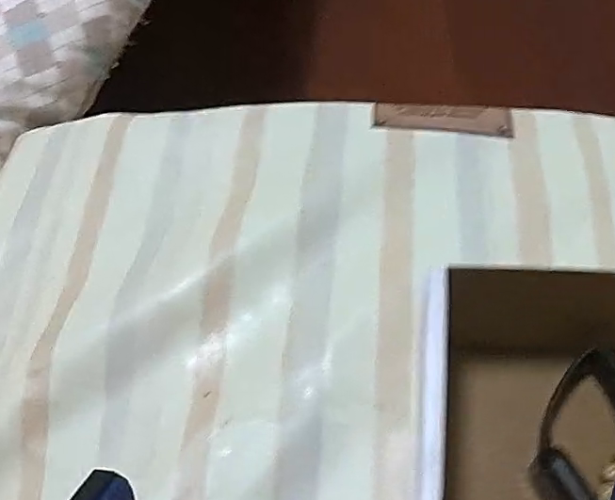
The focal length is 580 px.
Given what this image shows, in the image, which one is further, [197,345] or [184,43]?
[184,43]

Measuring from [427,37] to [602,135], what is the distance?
77.9 cm

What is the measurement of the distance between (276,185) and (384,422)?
12.7cm

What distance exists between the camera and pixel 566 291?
0.584ft

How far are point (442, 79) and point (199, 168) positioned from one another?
2.401 ft

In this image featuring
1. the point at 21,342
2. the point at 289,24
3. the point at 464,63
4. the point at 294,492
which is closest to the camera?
the point at 294,492

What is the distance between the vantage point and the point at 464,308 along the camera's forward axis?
19.5 cm

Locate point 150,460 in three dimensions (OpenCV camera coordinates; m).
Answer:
(-0.067, 0.086, 0.223)

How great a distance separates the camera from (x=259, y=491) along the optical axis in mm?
213

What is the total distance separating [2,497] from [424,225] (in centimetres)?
23.4

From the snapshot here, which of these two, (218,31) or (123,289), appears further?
(218,31)

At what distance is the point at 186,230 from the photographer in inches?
10.93

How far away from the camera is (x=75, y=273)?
0.900 feet

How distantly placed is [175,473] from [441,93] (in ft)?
2.70

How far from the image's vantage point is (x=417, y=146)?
28.5 cm

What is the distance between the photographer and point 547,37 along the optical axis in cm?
96.5

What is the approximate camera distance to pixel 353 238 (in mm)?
263

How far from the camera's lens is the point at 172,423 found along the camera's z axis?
0.23 m

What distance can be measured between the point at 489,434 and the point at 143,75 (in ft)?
3.20

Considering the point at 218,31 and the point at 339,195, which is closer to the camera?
the point at 339,195

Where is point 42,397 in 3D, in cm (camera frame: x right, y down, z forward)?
(-12.4, 6.5, 24.2)

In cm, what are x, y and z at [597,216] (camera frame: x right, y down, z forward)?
(14.0, -1.9, 25.5)

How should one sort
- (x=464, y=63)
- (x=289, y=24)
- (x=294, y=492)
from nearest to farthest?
(x=294, y=492)
(x=464, y=63)
(x=289, y=24)
